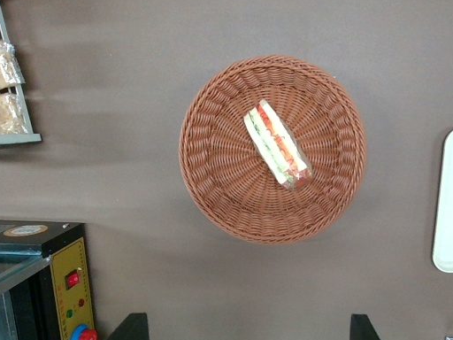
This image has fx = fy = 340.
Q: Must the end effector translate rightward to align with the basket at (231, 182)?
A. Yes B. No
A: B.
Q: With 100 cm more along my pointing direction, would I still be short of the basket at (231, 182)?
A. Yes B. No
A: B.
